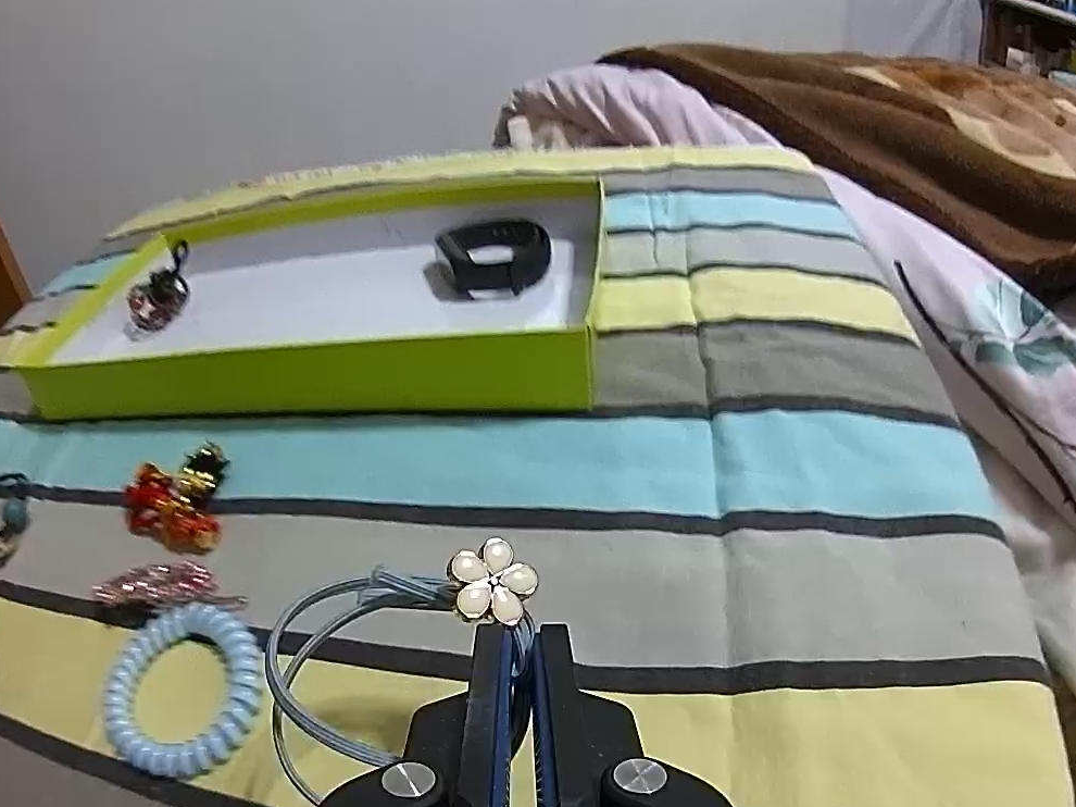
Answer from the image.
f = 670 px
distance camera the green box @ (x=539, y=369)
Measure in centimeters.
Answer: 22.4
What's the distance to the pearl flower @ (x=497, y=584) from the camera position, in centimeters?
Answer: 13.1
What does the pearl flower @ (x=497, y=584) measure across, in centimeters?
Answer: 1.8
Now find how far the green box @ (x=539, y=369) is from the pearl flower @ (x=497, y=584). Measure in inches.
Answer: 4.3
